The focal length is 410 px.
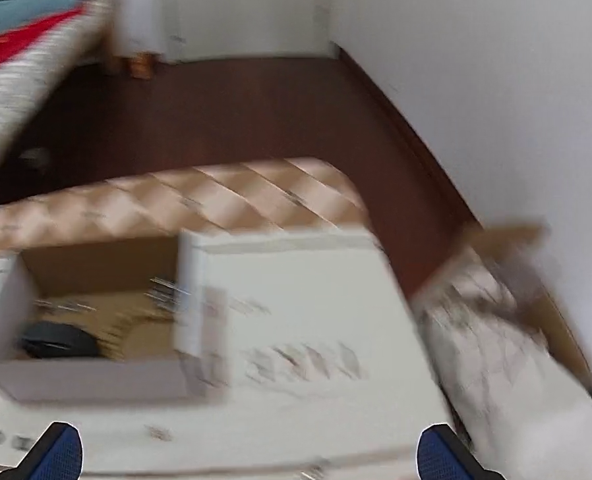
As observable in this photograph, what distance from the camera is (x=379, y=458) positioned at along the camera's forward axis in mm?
272

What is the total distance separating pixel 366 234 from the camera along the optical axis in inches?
17.67

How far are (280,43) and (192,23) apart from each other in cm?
48.9

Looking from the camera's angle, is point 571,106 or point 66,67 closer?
point 571,106

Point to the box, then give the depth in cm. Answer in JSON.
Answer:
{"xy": [101, 380], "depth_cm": 25.7}

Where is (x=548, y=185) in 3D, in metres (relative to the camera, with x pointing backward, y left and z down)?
(-0.775, -0.561, -0.144)

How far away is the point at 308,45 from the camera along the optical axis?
6.943 ft

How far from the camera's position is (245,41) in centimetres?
204.4

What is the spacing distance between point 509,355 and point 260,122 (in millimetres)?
1218

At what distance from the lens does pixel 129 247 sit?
33.0 cm

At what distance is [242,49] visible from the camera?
2.07 meters

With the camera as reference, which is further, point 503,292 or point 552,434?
point 503,292

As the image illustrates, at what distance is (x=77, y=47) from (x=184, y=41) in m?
0.88

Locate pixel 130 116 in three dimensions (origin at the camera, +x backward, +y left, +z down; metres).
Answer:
(-1.562, 0.671, -0.545)

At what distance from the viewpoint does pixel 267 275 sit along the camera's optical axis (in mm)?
394

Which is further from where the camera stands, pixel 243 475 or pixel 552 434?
pixel 552 434

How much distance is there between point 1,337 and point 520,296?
0.85 meters

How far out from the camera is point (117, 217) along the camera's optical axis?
1.445ft
